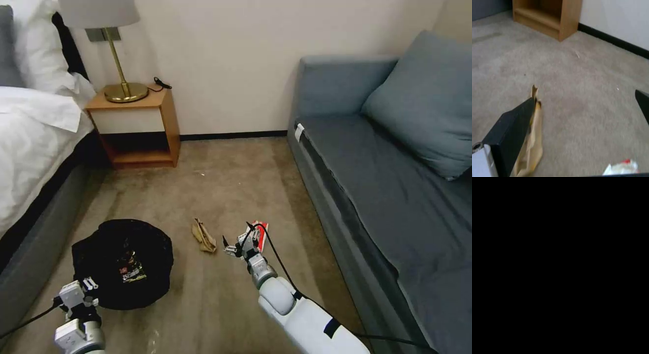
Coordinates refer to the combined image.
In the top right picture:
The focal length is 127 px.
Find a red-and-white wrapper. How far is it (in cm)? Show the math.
Pixel: (621, 168)
Edge pixels: (606, 168), (638, 166)
Size in pixels = sqrt((638 - 606)**2 + (168 - 166)**2) = 32 px
True size ~ 8.2 cm
Distance = focal length * true size / size in pixels = 127 * 8.2 / 32 = 32.5 cm
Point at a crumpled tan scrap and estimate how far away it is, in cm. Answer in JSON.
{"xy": [534, 143], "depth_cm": 29.1}
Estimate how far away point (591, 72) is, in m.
0.647
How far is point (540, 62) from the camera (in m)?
0.609
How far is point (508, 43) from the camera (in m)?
0.666
